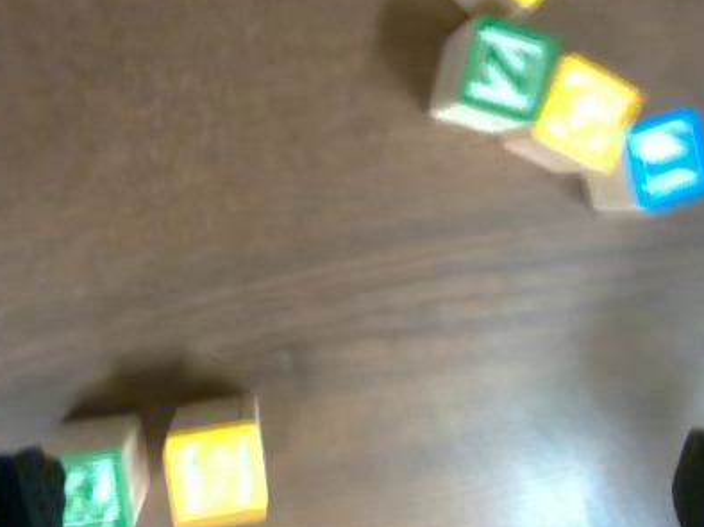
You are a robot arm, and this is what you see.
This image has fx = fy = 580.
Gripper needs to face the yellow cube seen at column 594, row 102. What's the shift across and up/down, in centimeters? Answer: right by 8.4, up by 3.7
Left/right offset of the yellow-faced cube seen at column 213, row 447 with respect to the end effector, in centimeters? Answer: left by 4.5
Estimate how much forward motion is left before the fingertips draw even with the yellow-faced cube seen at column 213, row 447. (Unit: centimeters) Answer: 7.6
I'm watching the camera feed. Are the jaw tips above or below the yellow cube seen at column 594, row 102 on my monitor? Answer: below
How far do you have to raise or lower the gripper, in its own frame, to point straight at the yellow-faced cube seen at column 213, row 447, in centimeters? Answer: down by 6.4
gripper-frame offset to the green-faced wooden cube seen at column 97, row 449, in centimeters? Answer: left by 8.3, down by 6.4, forward by 7.4
